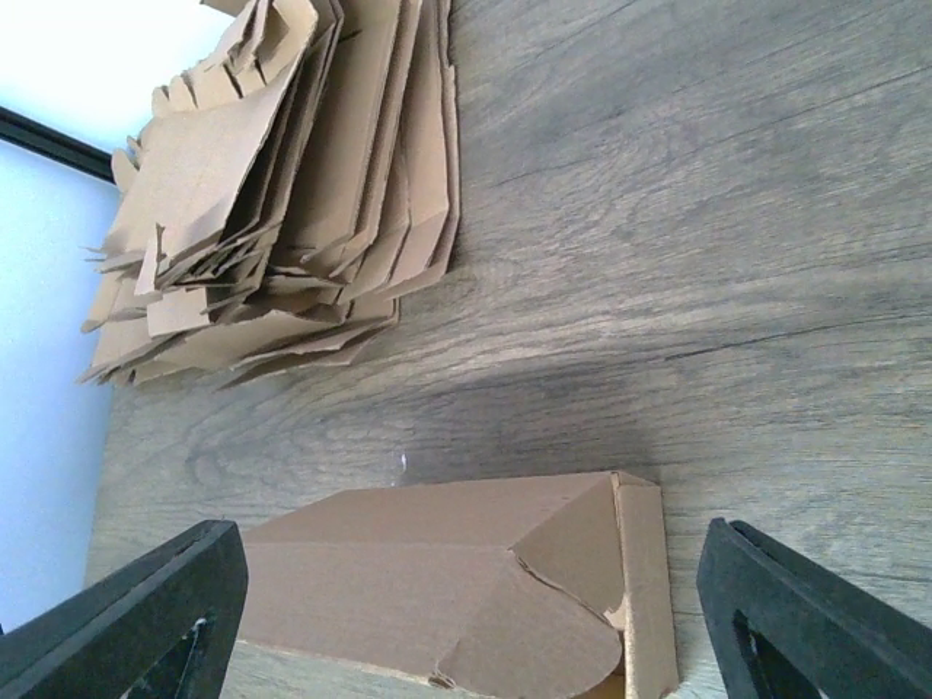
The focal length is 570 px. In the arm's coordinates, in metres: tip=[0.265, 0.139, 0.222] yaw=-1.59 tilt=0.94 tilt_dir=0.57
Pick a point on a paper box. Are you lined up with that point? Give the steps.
Paper box: pixel (513, 586)
Going straight down, the gripper lands at: (753, 536)
Gap right in the picture ≈ -0.034 m
Gap up in the picture ≈ -0.013 m
Picture right, in the arm's axes = (cos(yaw), sin(yaw)) = (cos(-1.59), sin(-1.59)) = (-0.019, -1.000)
Picture up, in the arm's axes = (-sin(yaw), cos(yaw)) = (1.000, -0.019)
Move = gap right · picture right + gap up · picture up = -0.034 · (-0.019, -1.000) + (-0.013) · (1.000, -0.019) = (-0.012, 0.034) m
New position = tip + move = (0.265, 0.139) + (-0.012, 0.034) = (0.253, 0.173) m
Length of the move = √((-0.012)² + 0.034²) = 0.036 m
Lined up (within 0.02 m)? 0.036 ≥ 0.02, so no
